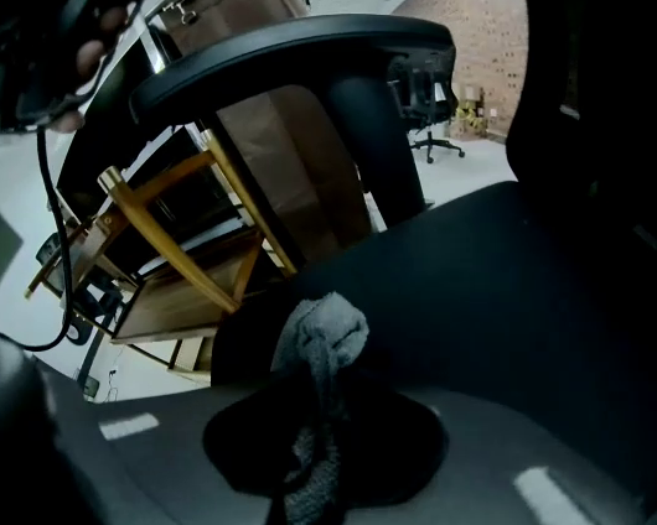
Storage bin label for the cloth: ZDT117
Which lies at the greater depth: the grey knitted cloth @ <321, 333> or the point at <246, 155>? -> The point at <246, 155>
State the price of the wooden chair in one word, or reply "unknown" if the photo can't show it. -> Unknown
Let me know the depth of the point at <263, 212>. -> Approx. 438 mm
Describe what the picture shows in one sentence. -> A tilted, wide-angle view of an indoor room shows a grey cloth in front of a black office chair, with a wooden chair to the left and a brick wall in the background.
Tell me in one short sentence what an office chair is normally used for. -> It is normally used for sitting on, often while working at a desk.
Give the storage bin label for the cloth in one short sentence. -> The storage bin label for the cloth is ZDT117.
